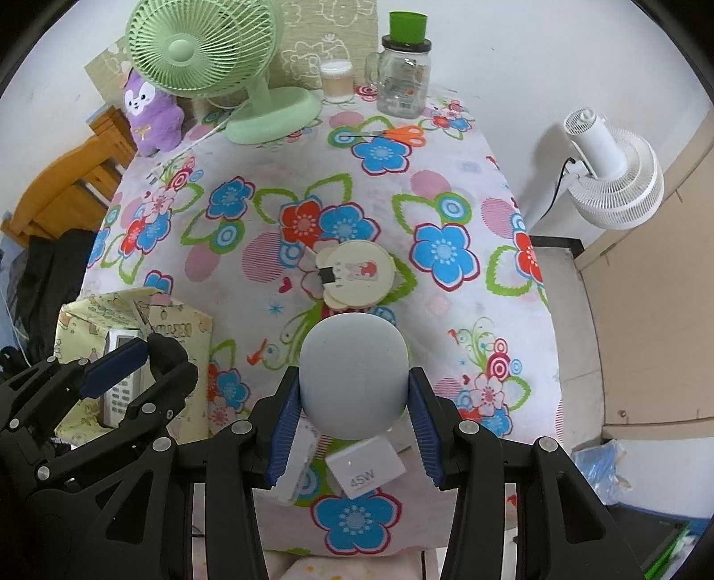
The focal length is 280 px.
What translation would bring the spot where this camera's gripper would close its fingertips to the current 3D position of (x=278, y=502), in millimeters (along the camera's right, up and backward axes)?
(-68, -135, -59)

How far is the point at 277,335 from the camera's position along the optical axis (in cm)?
26.5

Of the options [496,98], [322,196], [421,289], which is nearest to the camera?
[421,289]

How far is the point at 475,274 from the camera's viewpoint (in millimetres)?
277

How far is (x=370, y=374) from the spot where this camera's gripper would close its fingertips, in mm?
24

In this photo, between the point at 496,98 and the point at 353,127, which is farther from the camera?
the point at 496,98

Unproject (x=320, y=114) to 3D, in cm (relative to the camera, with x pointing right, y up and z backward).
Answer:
(-5.8, 32.0, -37.9)

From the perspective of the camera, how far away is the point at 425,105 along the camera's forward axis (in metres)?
0.38

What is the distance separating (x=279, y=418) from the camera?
0.08 metres

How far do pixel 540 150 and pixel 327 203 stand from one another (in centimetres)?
66.4

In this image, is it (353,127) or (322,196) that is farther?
(353,127)

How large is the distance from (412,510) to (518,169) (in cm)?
84.0

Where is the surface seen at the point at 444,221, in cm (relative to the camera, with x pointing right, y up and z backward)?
(10.5, 9.9, -29.9)

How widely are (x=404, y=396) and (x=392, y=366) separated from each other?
0.01 meters

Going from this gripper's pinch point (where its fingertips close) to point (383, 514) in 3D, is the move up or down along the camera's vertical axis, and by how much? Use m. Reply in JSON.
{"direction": "down", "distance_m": 0.161}

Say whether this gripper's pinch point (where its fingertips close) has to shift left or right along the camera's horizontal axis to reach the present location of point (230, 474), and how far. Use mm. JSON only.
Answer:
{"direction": "left", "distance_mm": 32}

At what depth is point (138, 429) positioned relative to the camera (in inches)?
2.87

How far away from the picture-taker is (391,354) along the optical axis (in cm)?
11.0

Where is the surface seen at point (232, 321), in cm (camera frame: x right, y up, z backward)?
(-13.0, -1.7, -27.1)

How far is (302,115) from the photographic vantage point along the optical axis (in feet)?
1.19

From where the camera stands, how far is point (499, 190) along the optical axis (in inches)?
12.37

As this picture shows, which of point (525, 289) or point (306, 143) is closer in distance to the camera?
point (525, 289)

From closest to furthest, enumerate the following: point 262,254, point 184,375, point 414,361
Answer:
point 184,375 < point 414,361 < point 262,254

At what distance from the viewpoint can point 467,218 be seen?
0.30 m

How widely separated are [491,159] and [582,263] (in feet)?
3.63

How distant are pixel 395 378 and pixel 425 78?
1.376 feet

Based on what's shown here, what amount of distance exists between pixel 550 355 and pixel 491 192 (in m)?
0.22
